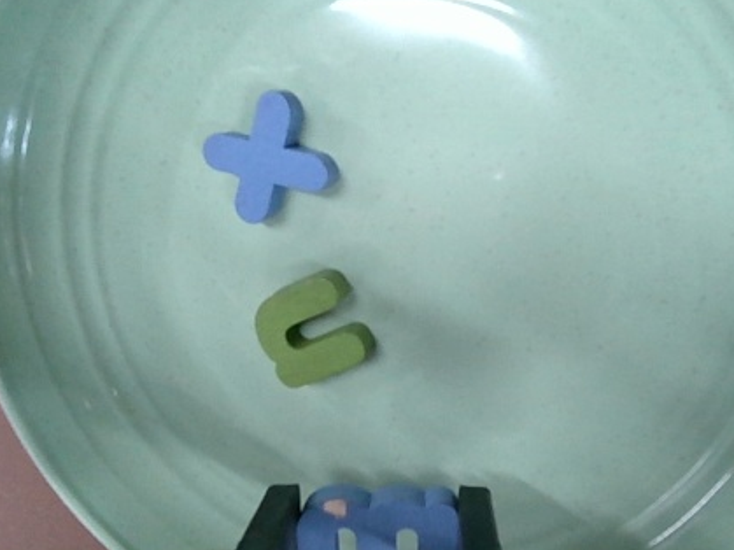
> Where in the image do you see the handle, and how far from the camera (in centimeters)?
The camera can't see the handle from here.
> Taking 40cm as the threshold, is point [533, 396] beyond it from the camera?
No.
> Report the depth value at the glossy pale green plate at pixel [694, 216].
The depth is 14cm.
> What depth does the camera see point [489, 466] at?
Roughly 17cm.
